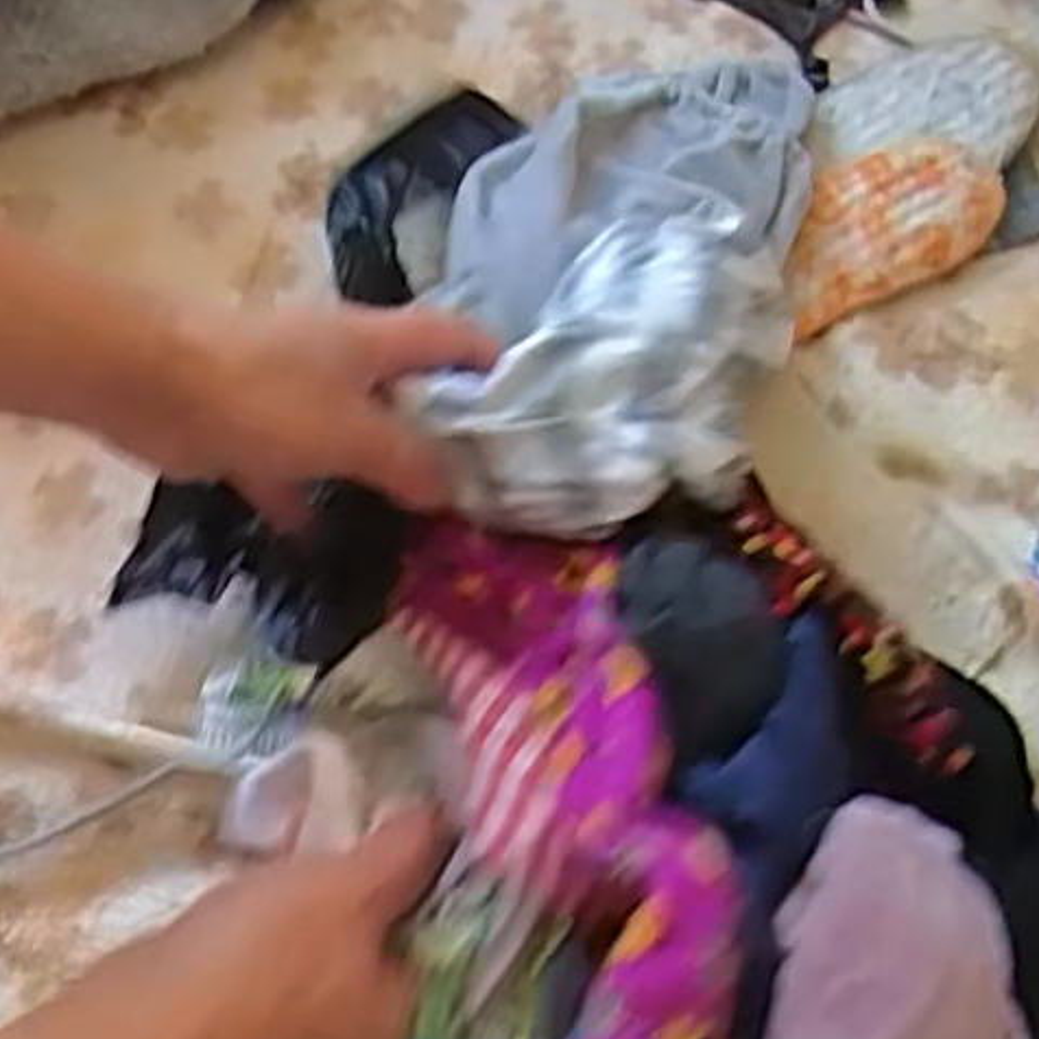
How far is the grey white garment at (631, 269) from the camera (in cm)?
54.6
